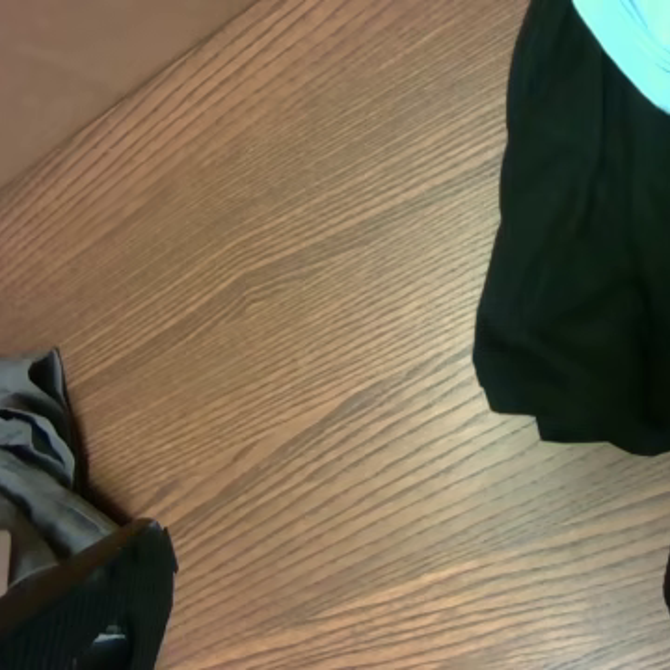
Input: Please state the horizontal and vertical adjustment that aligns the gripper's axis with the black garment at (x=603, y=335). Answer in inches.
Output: The alignment correction needed for the black garment at (x=603, y=335) in the gripper frame is 3.8 inches right and 2.5 inches down.
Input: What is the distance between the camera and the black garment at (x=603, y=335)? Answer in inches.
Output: In this image, the depth of the black garment at (x=603, y=335) is roughly 12.5 inches.
